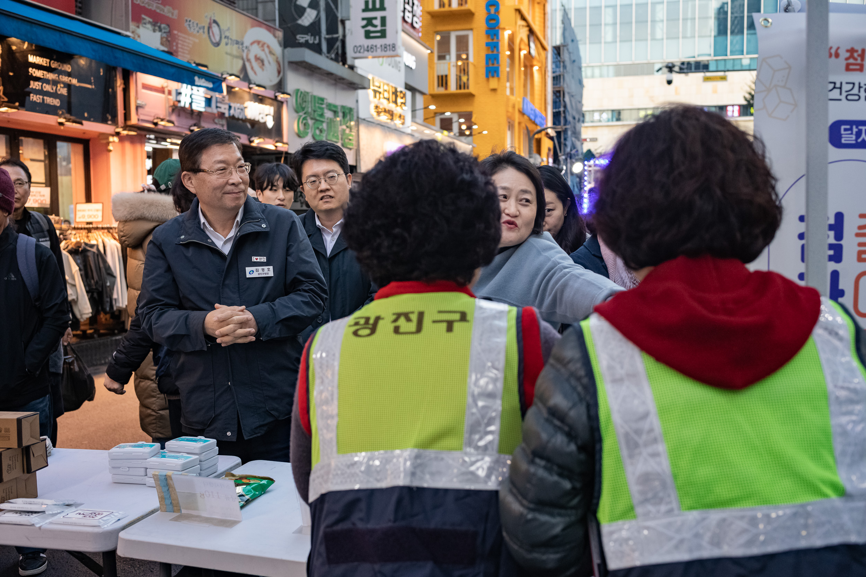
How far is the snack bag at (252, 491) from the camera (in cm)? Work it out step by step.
Edge pixels: (239, 503), (274, 481)
Physical span ≈ 14.2 cm
Apparent span = √((274 − 239)² + (503 − 481)²) = 41 px
Focal length ≈ 680 px
Distance = focal length × physical span / apparent span = 680 × 14.2 / 41 = 235.5 cm
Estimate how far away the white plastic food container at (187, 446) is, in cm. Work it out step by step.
Edge pixels: (165, 445), (216, 445)
Physical span ≈ 18.5 cm
Apparent span = 216 − 165 = 51 px
Distance = focal length × physical span / apparent span = 680 × 18.5 / 51 = 246.7 cm
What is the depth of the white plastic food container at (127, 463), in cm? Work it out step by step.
Edge pixels: (108, 463), (146, 463)
Physical span ≈ 13.7 cm
Apparent span = 146 − 108 = 38 px
Distance = focal length × physical span / apparent span = 680 × 13.7 / 38 = 245.2 cm
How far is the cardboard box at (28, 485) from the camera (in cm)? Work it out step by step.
Edge pixels: (26, 473), (26, 497)
Physical span ≈ 8.4 cm
Apparent span = 497 − 473 = 24 px
Distance = focal length × physical span / apparent span = 680 × 8.4 / 24 = 238.0 cm
